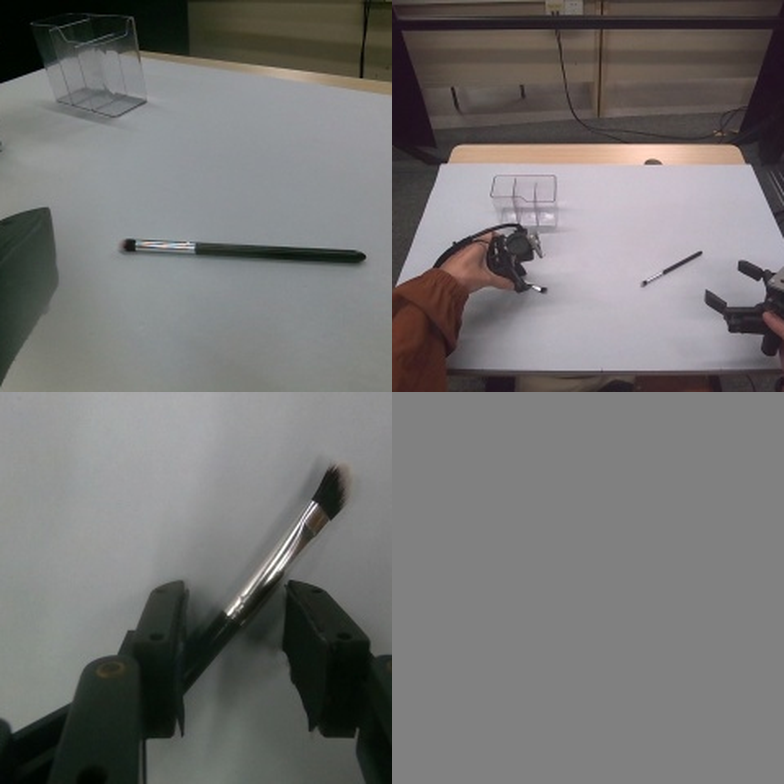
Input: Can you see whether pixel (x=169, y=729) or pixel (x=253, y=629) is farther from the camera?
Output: Pixel (x=253, y=629).
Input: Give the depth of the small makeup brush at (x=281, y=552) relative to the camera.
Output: 4.1 inches.
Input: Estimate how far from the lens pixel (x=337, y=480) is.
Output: 4.0 inches.
